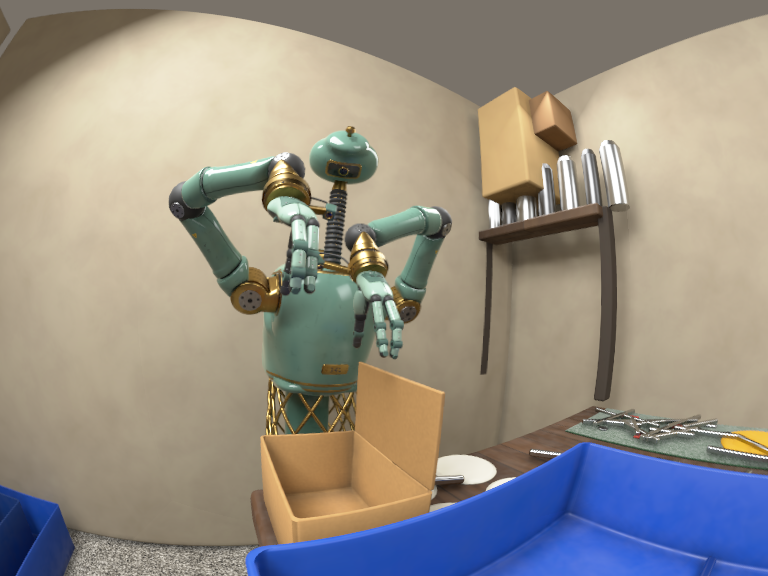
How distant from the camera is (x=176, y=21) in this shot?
32.80 inches

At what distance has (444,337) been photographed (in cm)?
141.8

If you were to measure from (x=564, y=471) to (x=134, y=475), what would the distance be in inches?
51.59

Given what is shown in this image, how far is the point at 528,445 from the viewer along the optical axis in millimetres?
676

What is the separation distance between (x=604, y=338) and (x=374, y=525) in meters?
1.081

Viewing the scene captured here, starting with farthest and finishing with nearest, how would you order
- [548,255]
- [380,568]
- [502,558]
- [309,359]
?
[548,255]
[309,359]
[502,558]
[380,568]

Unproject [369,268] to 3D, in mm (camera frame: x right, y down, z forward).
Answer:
(-22, -30, 484)

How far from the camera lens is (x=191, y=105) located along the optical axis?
2.998 ft

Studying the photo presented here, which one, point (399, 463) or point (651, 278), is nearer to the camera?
point (399, 463)

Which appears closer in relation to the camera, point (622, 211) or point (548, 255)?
point (622, 211)

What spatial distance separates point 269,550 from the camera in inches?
6.25

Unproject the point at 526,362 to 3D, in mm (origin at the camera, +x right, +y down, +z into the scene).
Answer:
(754, 394, 1516)

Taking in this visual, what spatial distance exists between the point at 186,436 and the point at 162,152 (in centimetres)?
102.3

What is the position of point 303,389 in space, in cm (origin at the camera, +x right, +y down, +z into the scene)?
(-17.8, 22.5, 65.6)

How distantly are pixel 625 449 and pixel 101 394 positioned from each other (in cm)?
159.7

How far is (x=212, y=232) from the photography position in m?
0.504

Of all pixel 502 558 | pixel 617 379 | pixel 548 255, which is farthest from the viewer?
pixel 548 255

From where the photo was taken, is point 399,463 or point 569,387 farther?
point 569,387

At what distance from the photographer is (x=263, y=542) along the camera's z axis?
0.994 feet

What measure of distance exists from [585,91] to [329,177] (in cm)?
153.2

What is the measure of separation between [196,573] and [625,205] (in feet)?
7.066

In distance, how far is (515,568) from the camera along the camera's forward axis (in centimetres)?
25.0

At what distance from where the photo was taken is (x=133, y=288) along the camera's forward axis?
824mm
